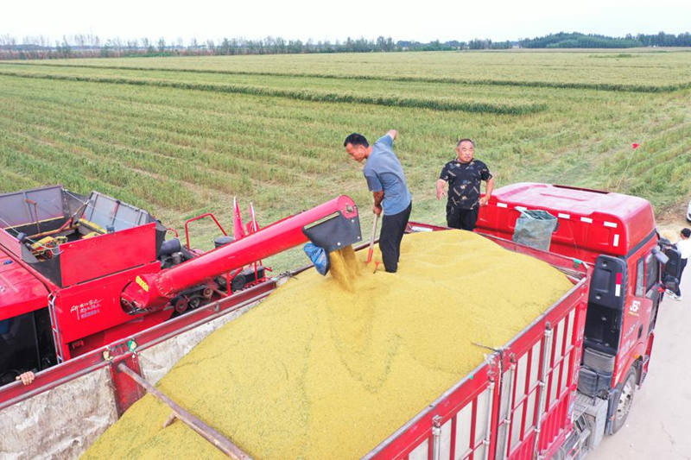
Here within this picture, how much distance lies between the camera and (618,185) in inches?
547

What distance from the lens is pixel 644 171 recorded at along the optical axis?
1625cm

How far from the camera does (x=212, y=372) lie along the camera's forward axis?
137 inches

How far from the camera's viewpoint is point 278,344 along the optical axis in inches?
138

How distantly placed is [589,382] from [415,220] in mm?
7106

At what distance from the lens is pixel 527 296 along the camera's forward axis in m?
4.18

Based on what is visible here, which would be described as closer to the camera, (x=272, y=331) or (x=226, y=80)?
(x=272, y=331)

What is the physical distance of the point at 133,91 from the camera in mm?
36219

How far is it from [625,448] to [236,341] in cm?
410

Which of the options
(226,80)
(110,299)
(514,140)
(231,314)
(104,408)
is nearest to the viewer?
(104,408)

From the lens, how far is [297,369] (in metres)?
3.32

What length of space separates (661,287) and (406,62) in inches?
2661

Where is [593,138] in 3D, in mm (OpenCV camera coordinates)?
(9604, -3541, 21219)

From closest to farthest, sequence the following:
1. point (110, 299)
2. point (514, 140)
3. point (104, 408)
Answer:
point (104, 408)
point (110, 299)
point (514, 140)

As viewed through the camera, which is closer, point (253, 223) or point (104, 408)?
point (104, 408)

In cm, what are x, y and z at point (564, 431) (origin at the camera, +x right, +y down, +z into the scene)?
(187, 172, 468)

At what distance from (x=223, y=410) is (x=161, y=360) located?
83 cm

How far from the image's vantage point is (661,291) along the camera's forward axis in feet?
18.7

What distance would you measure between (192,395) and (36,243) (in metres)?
3.29

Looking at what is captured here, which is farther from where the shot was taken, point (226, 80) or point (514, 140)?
point (226, 80)

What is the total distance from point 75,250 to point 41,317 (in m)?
0.74

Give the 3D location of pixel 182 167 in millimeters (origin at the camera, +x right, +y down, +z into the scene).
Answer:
(-4827, -1844, 16266)

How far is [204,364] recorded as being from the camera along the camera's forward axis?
359 centimetres
